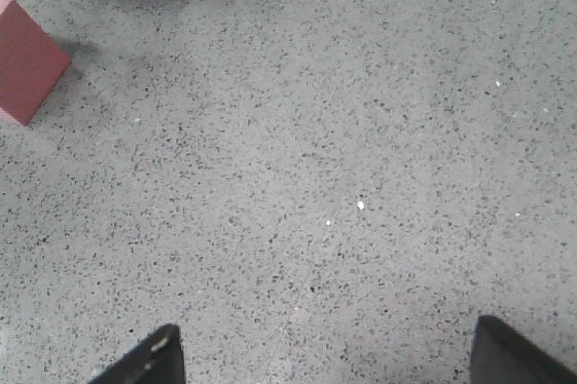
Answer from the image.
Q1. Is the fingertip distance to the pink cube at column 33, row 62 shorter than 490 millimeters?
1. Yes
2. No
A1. 1. Yes

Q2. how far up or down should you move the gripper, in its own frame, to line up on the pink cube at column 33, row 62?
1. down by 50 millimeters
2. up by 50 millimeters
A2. 2. up by 50 millimeters

